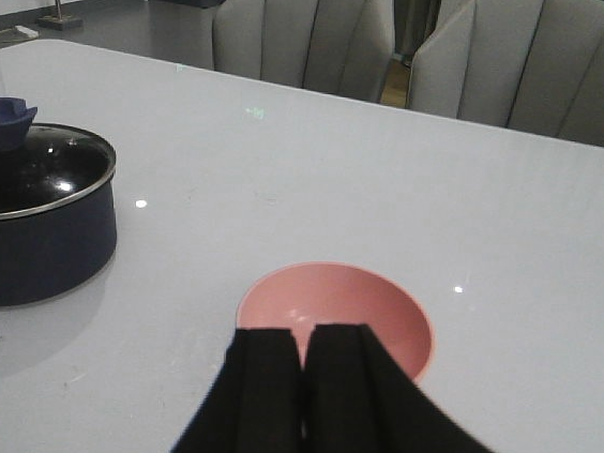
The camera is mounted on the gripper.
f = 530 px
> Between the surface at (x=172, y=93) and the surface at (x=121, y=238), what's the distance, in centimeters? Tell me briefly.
Roughly 42.6 cm in a straight line.
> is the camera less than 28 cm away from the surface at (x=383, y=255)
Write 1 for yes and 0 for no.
0
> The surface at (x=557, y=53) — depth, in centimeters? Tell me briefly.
Around 117.4 cm.
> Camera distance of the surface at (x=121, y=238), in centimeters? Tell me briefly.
Around 51.2 cm.
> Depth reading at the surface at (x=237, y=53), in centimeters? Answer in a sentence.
It's about 138.2 cm away.
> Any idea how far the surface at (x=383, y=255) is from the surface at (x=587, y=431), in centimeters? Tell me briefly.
~22.4 cm
